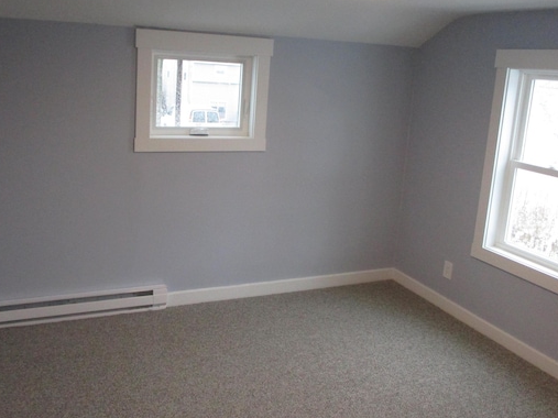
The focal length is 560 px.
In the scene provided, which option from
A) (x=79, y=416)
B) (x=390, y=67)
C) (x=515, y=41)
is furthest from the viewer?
(x=390, y=67)

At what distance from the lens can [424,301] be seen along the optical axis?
421 cm

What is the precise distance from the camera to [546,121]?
3.41 meters

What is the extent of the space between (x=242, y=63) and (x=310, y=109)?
1.92ft

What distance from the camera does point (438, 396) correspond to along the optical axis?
3.02 metres

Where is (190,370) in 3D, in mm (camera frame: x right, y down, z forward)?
(-482, 879, 3079)

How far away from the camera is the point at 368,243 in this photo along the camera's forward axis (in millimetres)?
4469

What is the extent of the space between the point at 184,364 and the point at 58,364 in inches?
26.6

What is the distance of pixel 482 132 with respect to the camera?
3682mm

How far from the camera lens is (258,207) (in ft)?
13.1

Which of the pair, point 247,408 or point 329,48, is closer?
point 247,408

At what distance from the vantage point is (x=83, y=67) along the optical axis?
328cm

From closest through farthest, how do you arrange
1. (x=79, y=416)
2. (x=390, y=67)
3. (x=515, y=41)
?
1. (x=79, y=416)
2. (x=515, y=41)
3. (x=390, y=67)

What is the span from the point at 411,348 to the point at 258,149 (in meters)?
1.62

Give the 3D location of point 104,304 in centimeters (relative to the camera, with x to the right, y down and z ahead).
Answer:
(-112, 61, 359)

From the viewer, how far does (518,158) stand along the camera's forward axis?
141 inches

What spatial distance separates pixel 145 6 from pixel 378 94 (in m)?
1.87

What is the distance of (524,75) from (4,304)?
344 cm

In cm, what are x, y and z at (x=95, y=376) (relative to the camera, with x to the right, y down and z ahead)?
(-97, 88, 294)

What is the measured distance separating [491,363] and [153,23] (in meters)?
2.85

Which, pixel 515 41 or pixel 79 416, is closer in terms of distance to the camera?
pixel 79 416

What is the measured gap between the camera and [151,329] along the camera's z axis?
3495 millimetres
